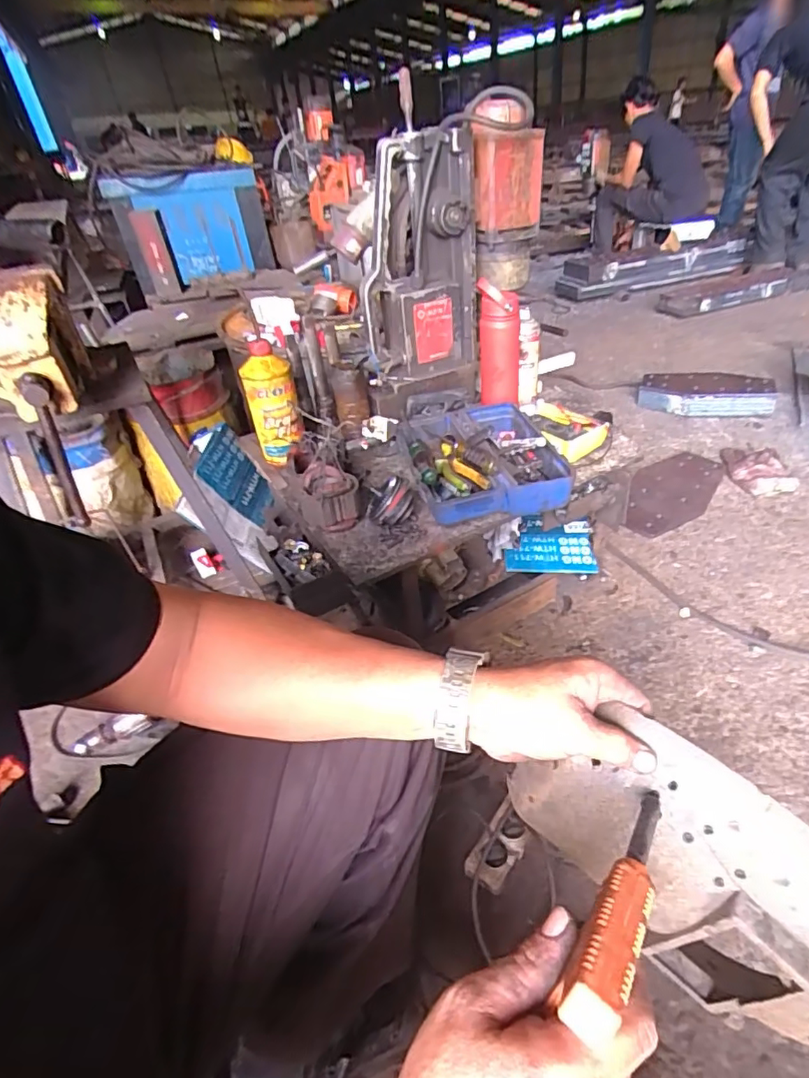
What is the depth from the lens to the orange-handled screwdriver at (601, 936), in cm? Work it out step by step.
Opposite edges: (659, 796), (557, 1018)
True size across the line of sight: about 12.7 cm
Size in the image = sqrt((659 - 557)^2 + (1018 - 796)^2) = 244 px
Focal length: about 550 px
Distance = focal length * true size / size in the image = 550 * 12.7 / 244 = 28.6 cm
